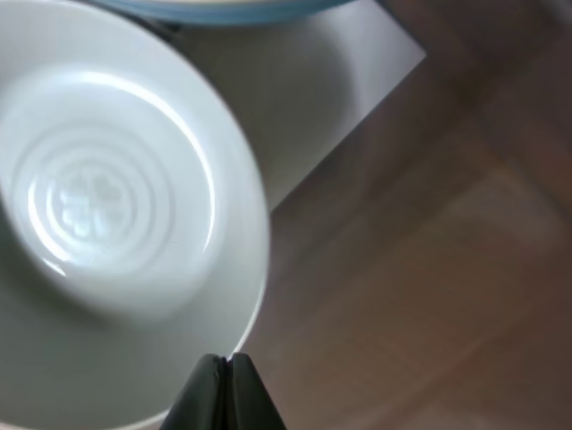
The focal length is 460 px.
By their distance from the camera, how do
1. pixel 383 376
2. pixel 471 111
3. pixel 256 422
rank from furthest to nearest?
pixel 383 376 → pixel 471 111 → pixel 256 422

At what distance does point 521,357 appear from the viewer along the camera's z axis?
20.8 centimetres

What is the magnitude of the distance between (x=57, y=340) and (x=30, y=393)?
0.84 inches

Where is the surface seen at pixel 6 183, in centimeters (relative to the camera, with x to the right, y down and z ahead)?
(-10.0, -1.1, 15.1)

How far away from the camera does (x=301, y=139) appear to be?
17.7cm

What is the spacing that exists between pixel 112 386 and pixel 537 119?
0.178m

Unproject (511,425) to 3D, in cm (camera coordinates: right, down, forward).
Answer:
(9.9, 9.3, 21.6)

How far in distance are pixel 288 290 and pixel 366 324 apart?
0.037 metres

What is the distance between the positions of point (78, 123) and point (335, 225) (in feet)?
0.341

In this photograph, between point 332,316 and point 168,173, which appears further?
point 332,316

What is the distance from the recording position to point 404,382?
209mm

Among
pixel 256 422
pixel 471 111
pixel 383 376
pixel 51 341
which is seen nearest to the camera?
pixel 256 422

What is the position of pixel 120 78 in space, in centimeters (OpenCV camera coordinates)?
(-5.3, -4.4, 14.1)

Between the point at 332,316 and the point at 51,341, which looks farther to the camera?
the point at 332,316

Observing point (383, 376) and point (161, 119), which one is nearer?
point (161, 119)

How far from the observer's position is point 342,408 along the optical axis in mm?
210

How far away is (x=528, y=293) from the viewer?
0.200m

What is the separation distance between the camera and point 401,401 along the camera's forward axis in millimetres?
211

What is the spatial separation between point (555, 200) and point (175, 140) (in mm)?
146

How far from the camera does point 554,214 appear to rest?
192mm

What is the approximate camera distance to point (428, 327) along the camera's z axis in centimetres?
20.2

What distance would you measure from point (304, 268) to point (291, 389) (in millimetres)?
59

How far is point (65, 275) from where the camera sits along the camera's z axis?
16.0cm
